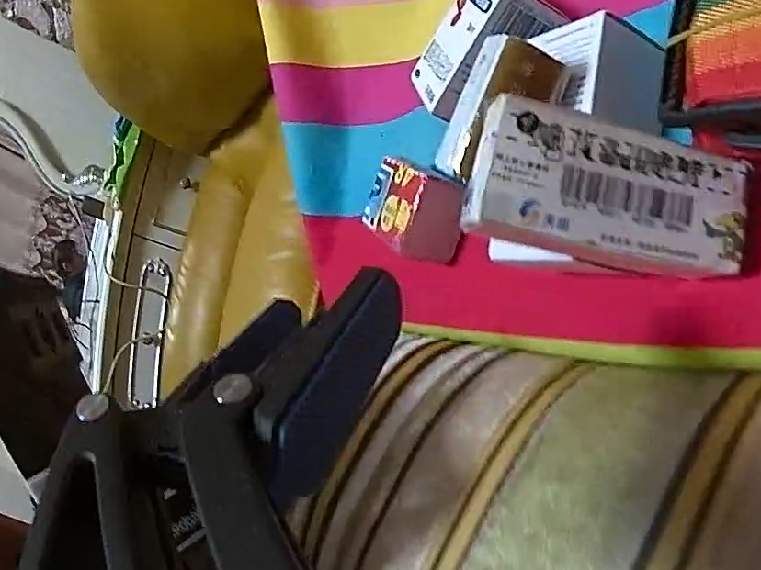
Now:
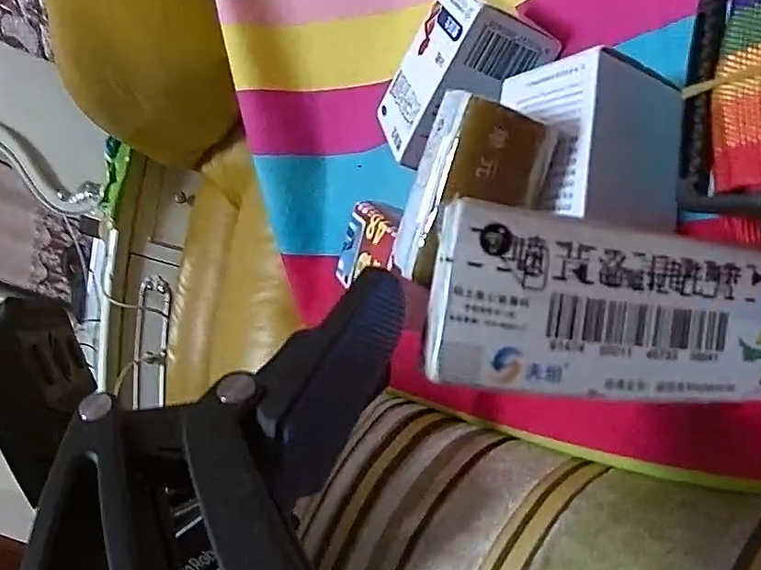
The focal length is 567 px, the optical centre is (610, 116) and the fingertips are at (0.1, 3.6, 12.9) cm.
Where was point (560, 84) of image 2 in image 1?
[573, 39]
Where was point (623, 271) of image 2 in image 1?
[617, 154]
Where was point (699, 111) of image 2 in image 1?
[677, 55]
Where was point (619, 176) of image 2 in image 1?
[615, 103]
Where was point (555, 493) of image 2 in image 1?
[529, 410]
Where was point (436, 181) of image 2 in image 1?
[478, 99]
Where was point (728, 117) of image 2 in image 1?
[697, 55]
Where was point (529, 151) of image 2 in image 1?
[549, 83]
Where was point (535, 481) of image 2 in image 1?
[513, 400]
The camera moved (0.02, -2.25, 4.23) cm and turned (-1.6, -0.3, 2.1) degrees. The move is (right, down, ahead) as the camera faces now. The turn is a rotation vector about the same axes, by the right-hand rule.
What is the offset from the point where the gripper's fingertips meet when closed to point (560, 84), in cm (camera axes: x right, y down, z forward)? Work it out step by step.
Match in image 1: (573, 39)
Lens distortion: small
Corrected for the turn = (573, 39) rotated by (1.6, 0.3, -2.1) degrees = (573, 24)
Parallax in y = 24 − 84 = -60 px
Pixels from centre = 24 − 116 = -92 px
Depth = (focal length × move down − pixels from centre × move ahead) ÷ parallax = (567 × (-2.25) − (-92) × 4.23) ÷ (-60) = (-1275.75 − (-389.16)) ÷ (-60) = -886.59 ÷ (-60) = 14.8 cm
Right of the camera = (x − centre x) × depth ÷ focal length = (560 − 610) × 14.8 ÷ 567 = -1.3 cm
Down from the camera = (y − centre y) × depth ÷ focal length = (84 − 116) × 14.8 ÷ 567 = -0.8 cm
From the fingertips = (right, down, depth) − fingertips = (-1.3, -0.8, 14.8) − (0.1, 3.6, 12.9) = (-1.4, -4.4, 1.9) cm
Between the fingers? no
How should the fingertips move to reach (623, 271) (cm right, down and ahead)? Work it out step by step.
Match in image 1: (617, 154)
Lens distortion: small
Corrected for the turn = (617, 154) rotated by (1.6, 0.3, -2.1) degrees = (621, 138)
Parallax in y = 138 − 271 = -133 px
Pixels from centre = 138 − 116 = 22 px
Depth = (focal length × move down − pixels from centre × move ahead) ÷ parallax = (567 × (-2.25) − 22 × 4.23) ÷ (-133) = (-1275.75 − 93.06) ÷ (-133) = -1368.81 ÷ (-133) = 10.3 cm
Right of the camera = (x − centre x) × depth ÷ focal length = (623 − 610) × 10.3 ÷ 567 = 0.2 cm
Down from the camera = (y − centre y) × depth ÷ focal length = (271 − 116) × 10.3 ÷ 567 = 2.8 cm
From the fingertips = (right, down, depth) − fingertips = (0.2, 2.8, 10.3) − (0.1, 3.6, 12.9) = (0.1, -0.8, -2.6) cm
Between the fingers? maybe
